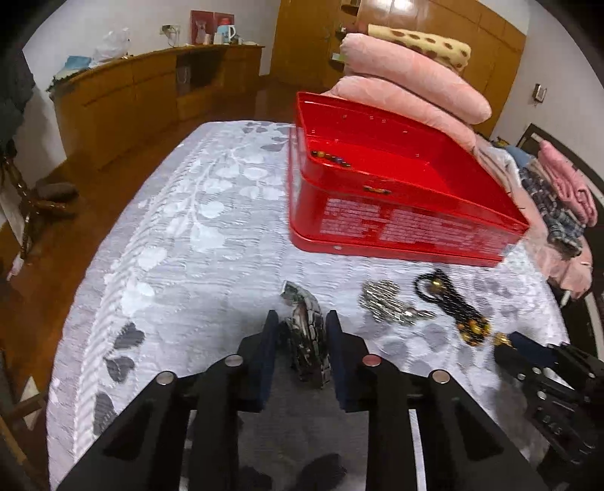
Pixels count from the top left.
Let me know the depth of the spot at pixel <125, 366>. 9.0 centimetres
Depth of the spot at pixel <441, 93> from the viewer? 58.6 centimetres
How far away from the viewer does the spot at pixel <410, 314> sit? 14.2 centimetres
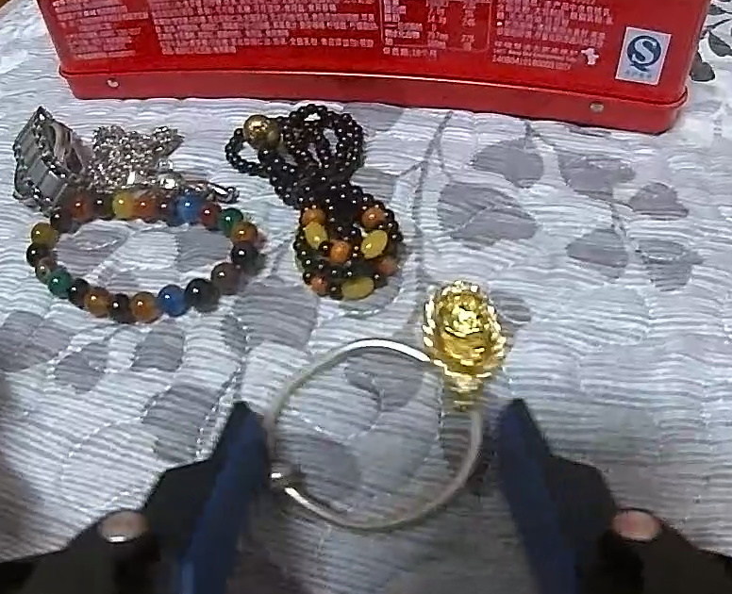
Let me know the depth of the spot at pixel <525, 296>. 14.3 centimetres
Depth of the spot at pixel <303, 396> from the viewer? 13.2 centimetres
How far away from the viewer does the spot at pixel <549, 496> sit? 8.6 centimetres
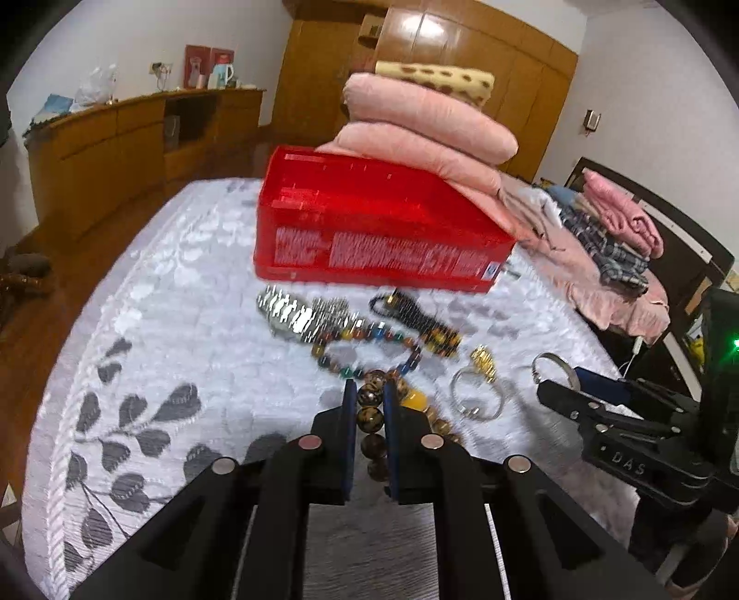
Let me know the depth of the spot at pixel <327, 253>. 21.7 centimetres
Depth of the spot at pixel <181, 417> from the viewer? 12.3 centimetres
How far away from the viewer does the spot at pixel <471, 151> sit? 84.9 centimetres
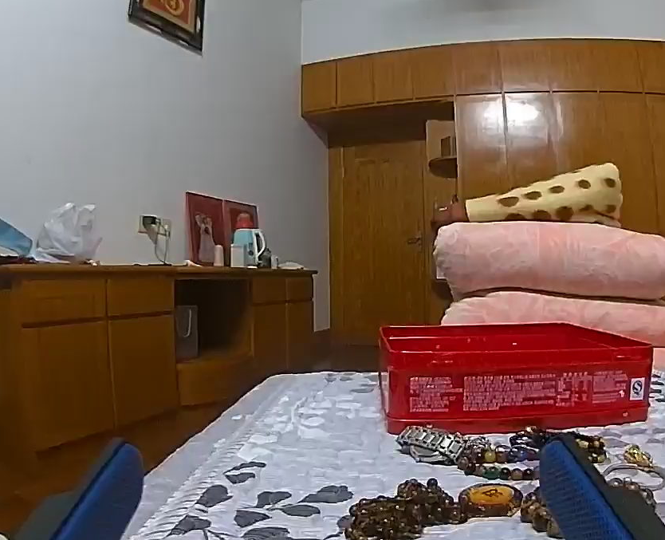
Let me know the depth of the spot at pixel <418, 304>. 410.4 centimetres
Depth of the spot at pixel <518, 127> from the viewer? 341.2 centimetres
How far away from the viewer does the spot at pixel <199, 261> sit? 284.4 centimetres
